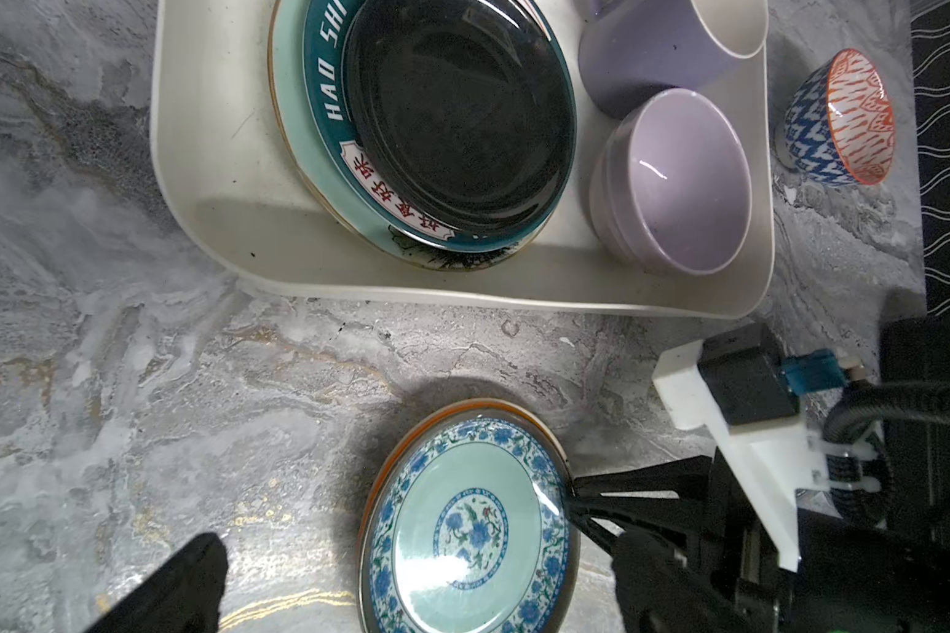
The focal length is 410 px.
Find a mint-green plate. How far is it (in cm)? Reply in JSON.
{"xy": [360, 214], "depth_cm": 22.5}
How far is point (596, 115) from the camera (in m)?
0.327
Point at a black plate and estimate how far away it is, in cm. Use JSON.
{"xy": [459, 84], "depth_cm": 26.1}
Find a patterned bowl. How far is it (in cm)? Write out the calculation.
Position in the image: (844, 107)
Endpoints: (819, 181), (872, 64)
Size in pixels = √((872 - 819)² + (181 - 64)²) = 128 px
Actual size ≈ 12.3 cm
Distance = focal length · actual size / size in pixels = 410 · 12.3 / 128 = 39.4 cm
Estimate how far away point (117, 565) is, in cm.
19.7
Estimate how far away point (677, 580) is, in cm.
7.7
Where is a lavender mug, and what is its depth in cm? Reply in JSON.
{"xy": [676, 30], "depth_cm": 25.3}
